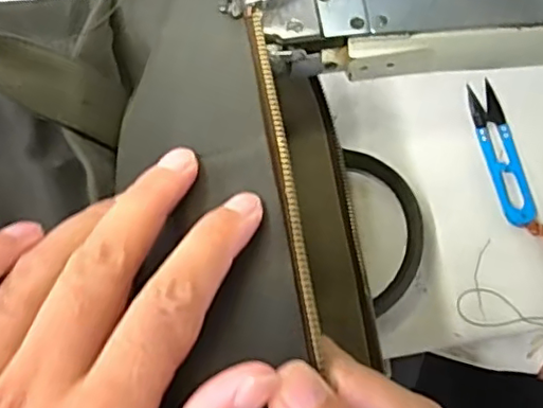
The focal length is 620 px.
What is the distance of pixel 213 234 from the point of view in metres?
0.220

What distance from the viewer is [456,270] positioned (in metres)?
0.368

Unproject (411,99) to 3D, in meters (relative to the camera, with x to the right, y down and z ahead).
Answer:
(0.096, -0.072, 0.411)

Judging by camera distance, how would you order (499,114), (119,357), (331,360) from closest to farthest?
(119,357) < (331,360) < (499,114)

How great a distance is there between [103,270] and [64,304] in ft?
0.048

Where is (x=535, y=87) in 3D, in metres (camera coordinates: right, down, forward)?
(0.179, -0.079, 0.395)

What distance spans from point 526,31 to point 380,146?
0.148 meters

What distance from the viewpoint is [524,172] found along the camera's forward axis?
0.380 m

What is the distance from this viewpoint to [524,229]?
36.9 centimetres

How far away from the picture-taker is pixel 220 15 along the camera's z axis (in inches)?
10.61

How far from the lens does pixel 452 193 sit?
38.3 centimetres

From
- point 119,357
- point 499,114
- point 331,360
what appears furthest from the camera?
point 499,114

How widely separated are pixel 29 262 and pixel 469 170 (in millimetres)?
267

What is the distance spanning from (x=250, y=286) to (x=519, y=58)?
0.171 metres

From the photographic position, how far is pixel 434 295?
366mm

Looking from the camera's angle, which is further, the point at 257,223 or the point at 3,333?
the point at 257,223

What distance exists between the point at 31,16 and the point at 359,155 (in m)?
0.197

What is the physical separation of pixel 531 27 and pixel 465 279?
0.161 meters

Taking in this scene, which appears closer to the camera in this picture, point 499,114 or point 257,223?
point 257,223

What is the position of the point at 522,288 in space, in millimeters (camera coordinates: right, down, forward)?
(152, 51, 359)

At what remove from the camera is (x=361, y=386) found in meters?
0.221

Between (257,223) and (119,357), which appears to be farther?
(257,223)

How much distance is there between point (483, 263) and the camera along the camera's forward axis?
1.207 ft
